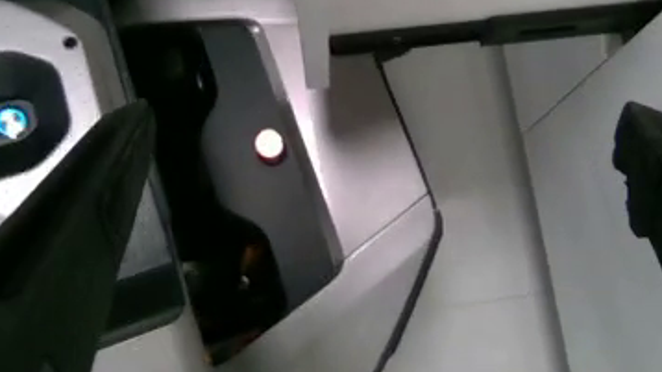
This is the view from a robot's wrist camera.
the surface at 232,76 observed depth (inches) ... 22.4
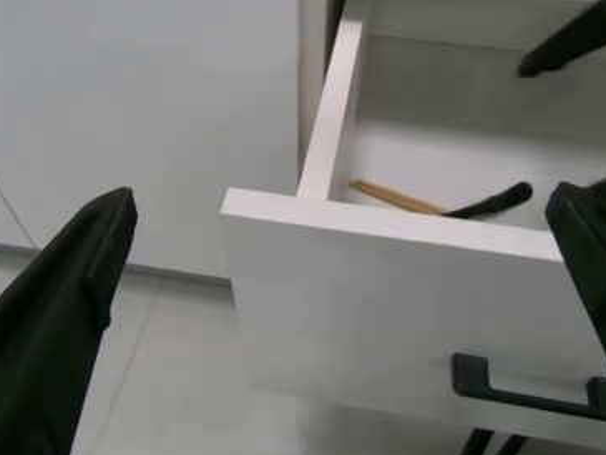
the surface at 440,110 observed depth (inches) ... 22.2
